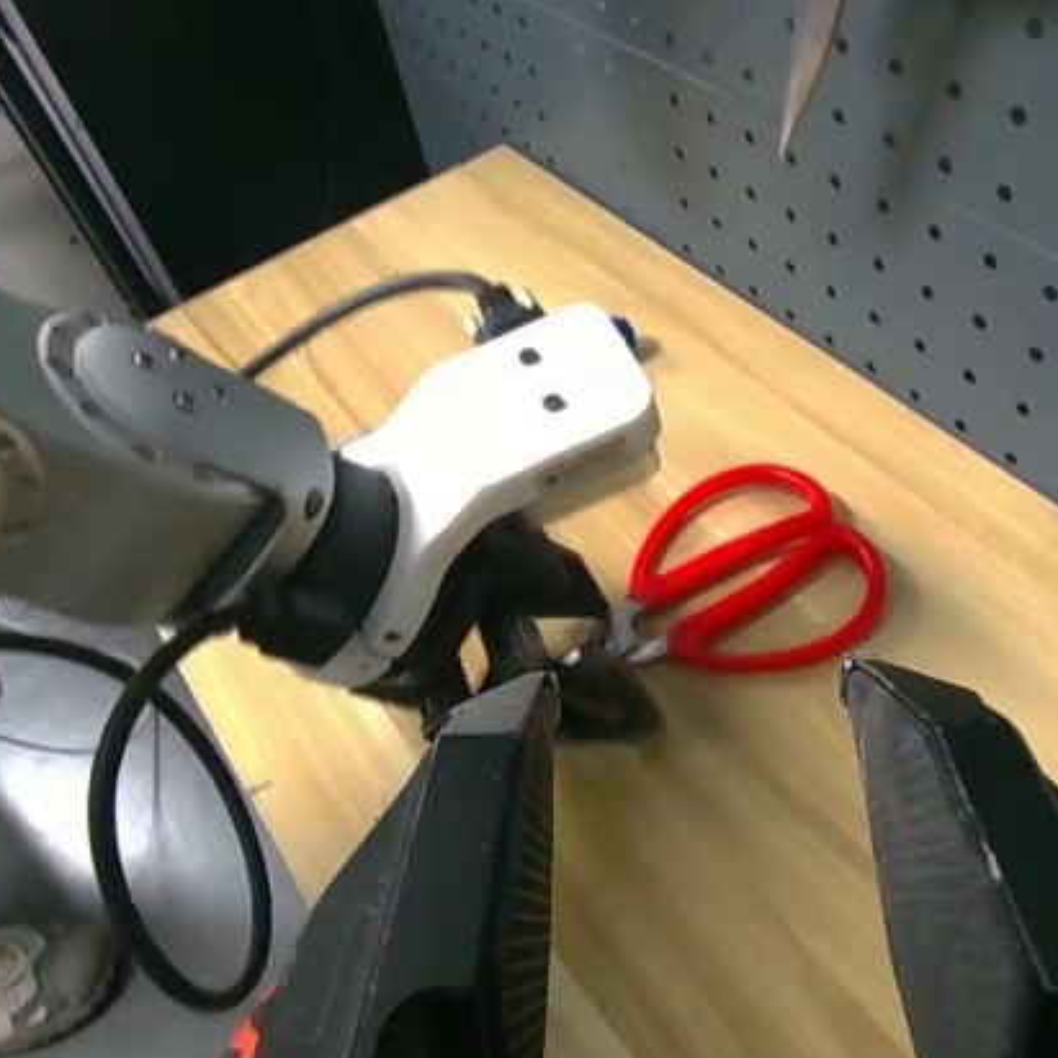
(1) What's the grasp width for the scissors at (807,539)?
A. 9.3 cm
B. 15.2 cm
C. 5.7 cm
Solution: A. 9.3 cm
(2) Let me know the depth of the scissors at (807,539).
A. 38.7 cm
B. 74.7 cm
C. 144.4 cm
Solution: A. 38.7 cm
